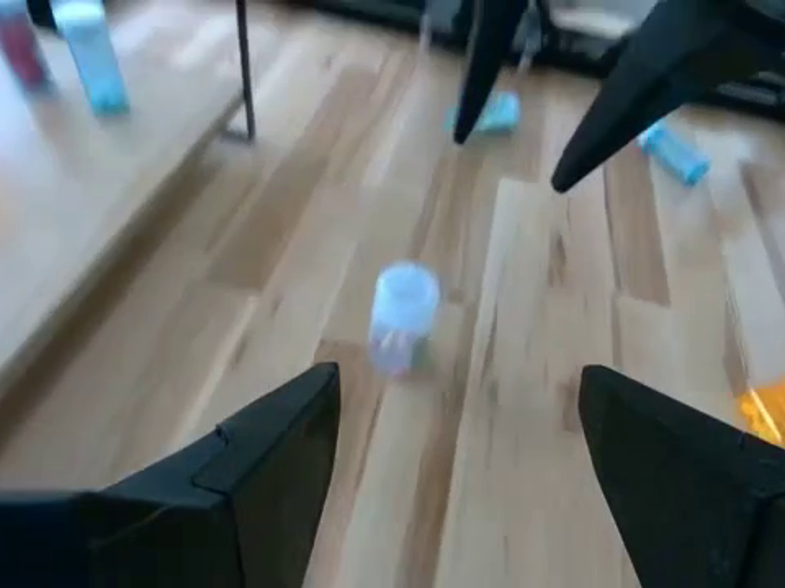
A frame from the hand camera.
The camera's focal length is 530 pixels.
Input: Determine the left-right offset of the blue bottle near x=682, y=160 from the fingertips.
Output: 21.6 cm to the right.
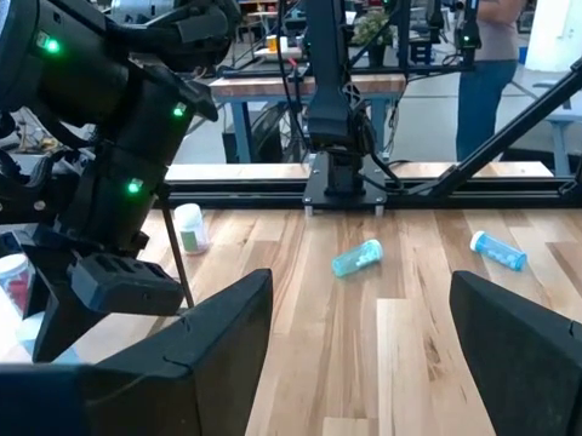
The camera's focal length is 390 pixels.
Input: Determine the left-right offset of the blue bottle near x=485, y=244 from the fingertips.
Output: 17.6 cm to the right.
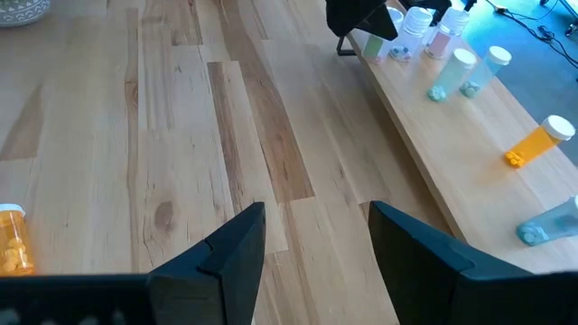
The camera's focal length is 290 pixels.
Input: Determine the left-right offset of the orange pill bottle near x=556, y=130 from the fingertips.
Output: 24.3 cm to the right.
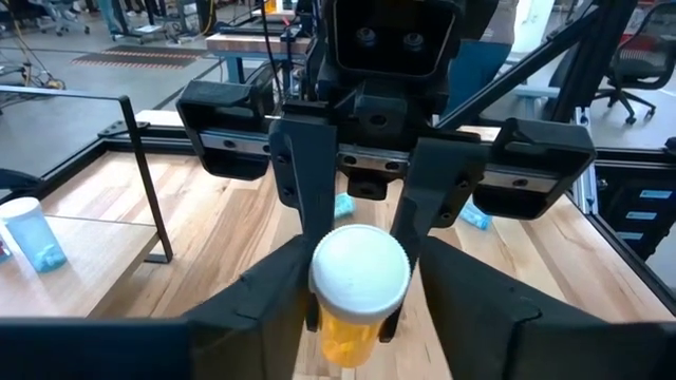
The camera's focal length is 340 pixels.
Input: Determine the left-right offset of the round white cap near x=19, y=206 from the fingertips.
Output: 26.2 cm to the left.
